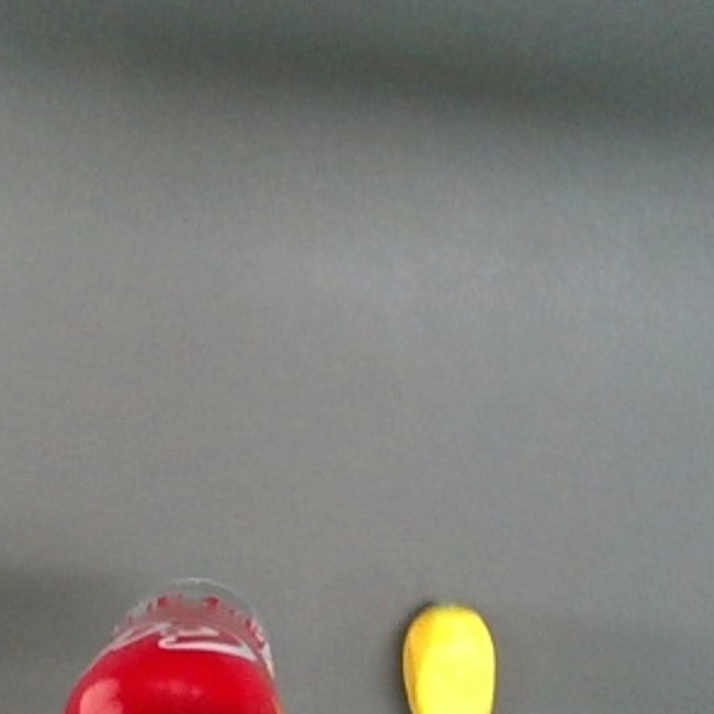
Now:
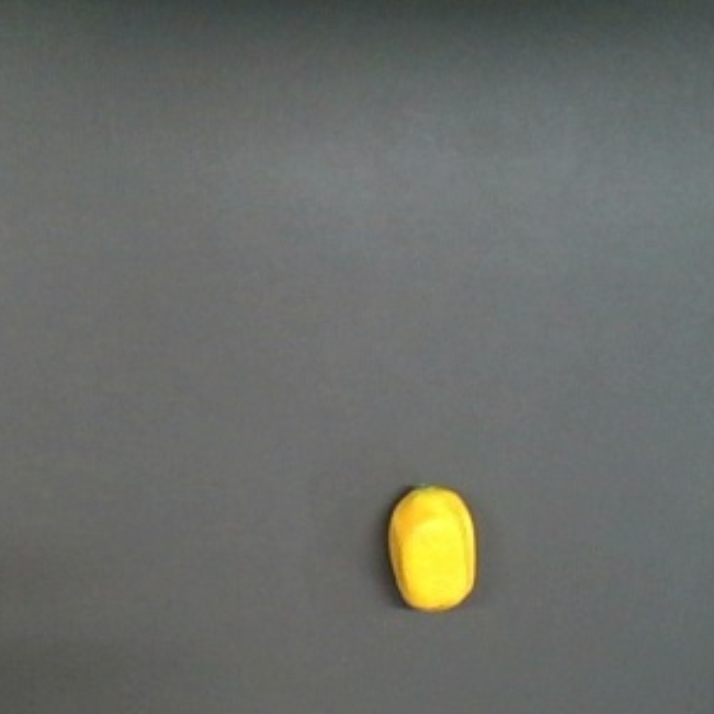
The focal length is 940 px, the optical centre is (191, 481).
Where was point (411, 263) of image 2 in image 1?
[447, 368]
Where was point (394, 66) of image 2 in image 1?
[442, 163]
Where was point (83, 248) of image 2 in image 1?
[103, 329]
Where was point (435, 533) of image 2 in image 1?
[455, 656]
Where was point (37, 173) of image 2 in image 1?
[60, 248]
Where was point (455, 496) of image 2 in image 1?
[477, 618]
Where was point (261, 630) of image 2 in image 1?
out of view
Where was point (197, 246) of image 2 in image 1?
[223, 335]
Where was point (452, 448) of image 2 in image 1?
[478, 563]
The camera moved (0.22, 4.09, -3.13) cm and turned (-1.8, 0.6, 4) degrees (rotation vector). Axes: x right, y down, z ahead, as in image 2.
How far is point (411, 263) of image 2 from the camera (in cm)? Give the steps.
Match in image 1: (447, 368)
Lens distortion: small
With the camera's turn undone = (447, 368) rotated by (1.8, -0.6, -4) degrees = (428, 321)
Shift in y = 321 - 263 = 58 px
Pixels from centre = 321 - 481 = -160 px
Depth = (focal length · move down - pixels from centre · move ahead) / shift = (940 · 4.09 - (-160) · (-3.13)) / 58 = (3844.6 - 500.8) / 58 = 3343.8 / 58 = 57.7 cm
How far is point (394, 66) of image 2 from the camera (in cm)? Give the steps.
Match in image 1: (442, 163)
Lens distortion: small
With the camera's turn undone = (442, 163) rotated by (1.8, -0.6, -4) degrees = (410, 114)
Shift in y = 114 - 66 = 48 px
Pixels from centre = 114 - 481 = -367 px
Depth = (focal length · move down - pixels from centre · move ahead) / shift = (940 · 4.09 - (-367) · (-3.13)) / 48 = (3844.6 - 1148.71) / 48 = 2695.89 / 48 = 56.2 cm
